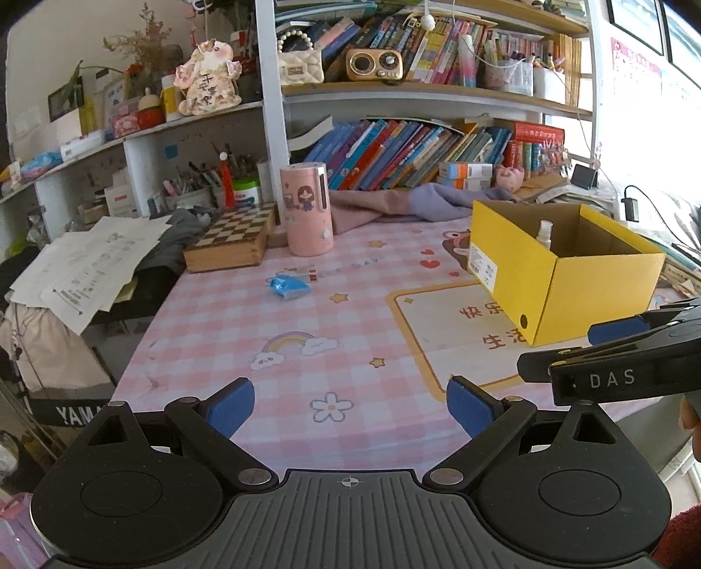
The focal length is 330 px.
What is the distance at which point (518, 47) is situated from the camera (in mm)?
665

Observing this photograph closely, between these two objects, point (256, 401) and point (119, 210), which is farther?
point (119, 210)

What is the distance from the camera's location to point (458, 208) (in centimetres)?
75.8

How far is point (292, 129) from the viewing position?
90.8cm

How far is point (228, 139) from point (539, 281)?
96.5 centimetres

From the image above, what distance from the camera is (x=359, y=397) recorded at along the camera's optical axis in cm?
31.6

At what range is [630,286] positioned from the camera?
0.320 metres

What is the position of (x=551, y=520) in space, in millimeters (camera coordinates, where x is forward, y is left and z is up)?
(41, -36, -40)

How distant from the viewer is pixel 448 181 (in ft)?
2.609

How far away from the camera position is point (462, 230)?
683 millimetres

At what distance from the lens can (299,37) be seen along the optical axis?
0.579 m

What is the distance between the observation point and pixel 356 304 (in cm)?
45.6

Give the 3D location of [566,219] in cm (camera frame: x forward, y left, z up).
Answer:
(49.4, -39.1, 15.1)

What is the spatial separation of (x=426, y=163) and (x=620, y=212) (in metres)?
0.555

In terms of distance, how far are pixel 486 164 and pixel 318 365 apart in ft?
2.452

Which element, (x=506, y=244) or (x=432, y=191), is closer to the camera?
(x=506, y=244)

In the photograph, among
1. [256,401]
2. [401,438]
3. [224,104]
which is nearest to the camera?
[401,438]

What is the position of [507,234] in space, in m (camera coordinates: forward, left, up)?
(0.388, -0.202, 0.088)

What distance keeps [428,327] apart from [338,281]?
0.175 m

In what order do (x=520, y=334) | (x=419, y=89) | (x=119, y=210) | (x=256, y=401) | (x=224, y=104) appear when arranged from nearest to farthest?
(x=256, y=401) < (x=520, y=334) < (x=224, y=104) < (x=419, y=89) < (x=119, y=210)

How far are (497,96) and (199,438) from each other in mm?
939

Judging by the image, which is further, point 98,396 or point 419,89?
point 98,396

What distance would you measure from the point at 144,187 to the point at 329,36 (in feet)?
2.131
